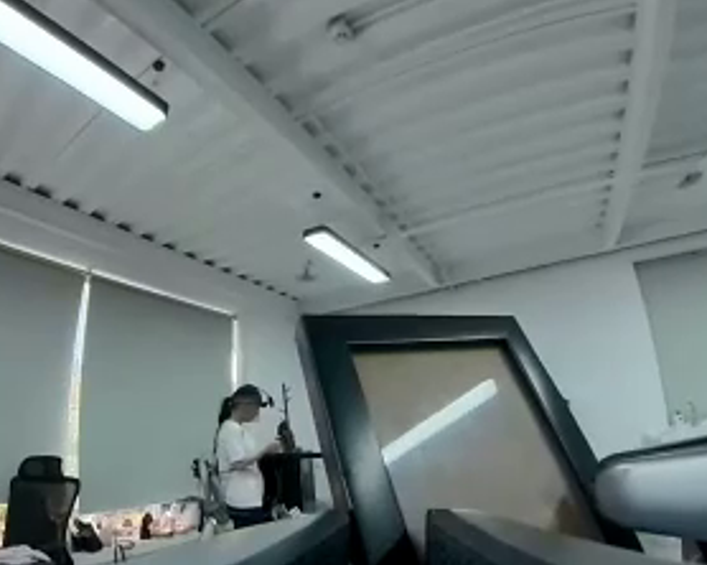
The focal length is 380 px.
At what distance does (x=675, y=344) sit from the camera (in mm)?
2955

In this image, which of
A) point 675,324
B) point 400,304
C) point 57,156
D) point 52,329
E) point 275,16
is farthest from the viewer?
point 400,304

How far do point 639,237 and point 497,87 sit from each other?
8.241 ft

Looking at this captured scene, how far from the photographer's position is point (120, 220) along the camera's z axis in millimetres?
2750

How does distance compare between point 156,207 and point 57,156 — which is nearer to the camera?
point 57,156

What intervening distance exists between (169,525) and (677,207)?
5.296m

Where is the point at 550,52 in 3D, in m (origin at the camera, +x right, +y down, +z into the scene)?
(0.923, -1.141, 1.609)

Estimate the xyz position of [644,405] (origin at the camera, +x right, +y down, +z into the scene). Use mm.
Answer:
(2744, 1105, 2918)

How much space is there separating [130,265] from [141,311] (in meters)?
0.403

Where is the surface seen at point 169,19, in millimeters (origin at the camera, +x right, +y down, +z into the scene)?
(-708, -1021, 1286)

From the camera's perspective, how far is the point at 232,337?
13.162 ft

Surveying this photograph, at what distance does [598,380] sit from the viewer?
3192 millimetres

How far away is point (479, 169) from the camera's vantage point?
2.496 m

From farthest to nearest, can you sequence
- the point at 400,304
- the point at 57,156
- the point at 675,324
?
the point at 400,304
the point at 675,324
the point at 57,156

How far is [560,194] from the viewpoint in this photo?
255.4cm

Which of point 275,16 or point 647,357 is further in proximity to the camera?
point 647,357

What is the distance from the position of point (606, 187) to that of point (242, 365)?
3.770 meters

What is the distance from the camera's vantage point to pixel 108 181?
7.600ft

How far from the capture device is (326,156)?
2274 mm

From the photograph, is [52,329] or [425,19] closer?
[425,19]

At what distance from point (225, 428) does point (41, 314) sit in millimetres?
1630

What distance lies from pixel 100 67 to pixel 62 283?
201.8cm

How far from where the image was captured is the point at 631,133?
76.11 inches
